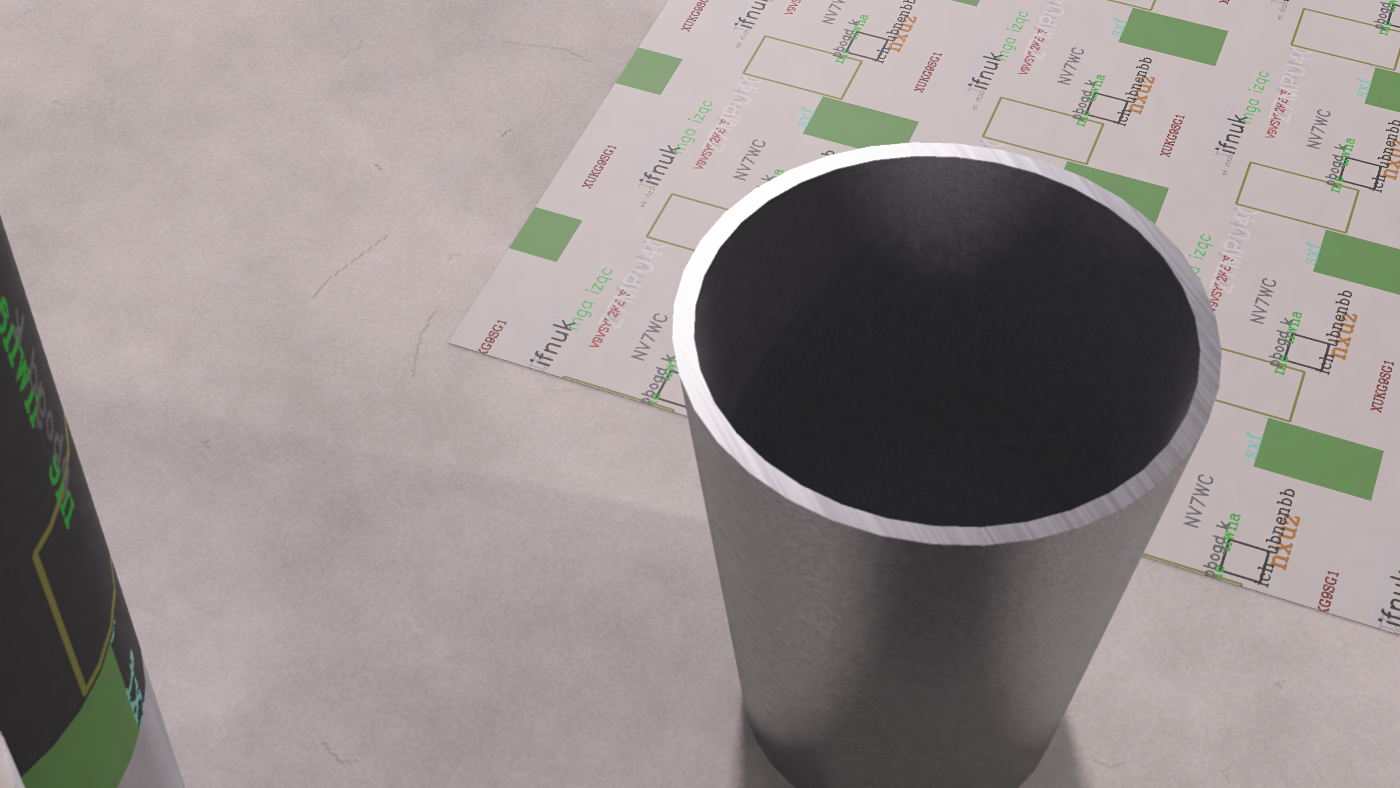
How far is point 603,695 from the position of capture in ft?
1.271

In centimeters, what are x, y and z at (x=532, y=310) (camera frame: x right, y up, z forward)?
(-3.4, 1.7, 44.8)

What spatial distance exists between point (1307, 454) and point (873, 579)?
0.151 metres

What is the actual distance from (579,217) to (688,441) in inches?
2.56

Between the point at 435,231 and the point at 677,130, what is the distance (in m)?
0.059

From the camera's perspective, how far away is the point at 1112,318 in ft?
1.128

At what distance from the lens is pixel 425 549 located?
408 millimetres

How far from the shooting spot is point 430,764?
0.378 meters

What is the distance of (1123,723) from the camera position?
0.384 meters

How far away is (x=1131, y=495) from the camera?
11.76 inches

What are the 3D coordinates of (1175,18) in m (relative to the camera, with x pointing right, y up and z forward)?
(0.109, 0.086, 0.509)

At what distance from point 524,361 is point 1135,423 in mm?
140

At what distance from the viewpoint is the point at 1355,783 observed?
1.235ft

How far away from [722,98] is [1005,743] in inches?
7.44

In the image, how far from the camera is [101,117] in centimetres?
48.6

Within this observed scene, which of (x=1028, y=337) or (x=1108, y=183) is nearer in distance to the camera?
(x=1028, y=337)

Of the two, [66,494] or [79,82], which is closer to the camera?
[66,494]

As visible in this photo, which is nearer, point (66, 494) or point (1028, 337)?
point (66, 494)

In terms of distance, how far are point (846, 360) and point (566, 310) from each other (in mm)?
96

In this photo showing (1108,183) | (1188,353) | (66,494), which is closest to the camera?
(66,494)

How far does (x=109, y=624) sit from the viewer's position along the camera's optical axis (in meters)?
0.317

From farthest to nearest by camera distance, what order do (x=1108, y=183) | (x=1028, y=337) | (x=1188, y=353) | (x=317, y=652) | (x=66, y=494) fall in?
(x=1108, y=183) → (x=317, y=652) → (x=1028, y=337) → (x=1188, y=353) → (x=66, y=494)

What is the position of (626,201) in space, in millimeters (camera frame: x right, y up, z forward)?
(-15, 41, 468)
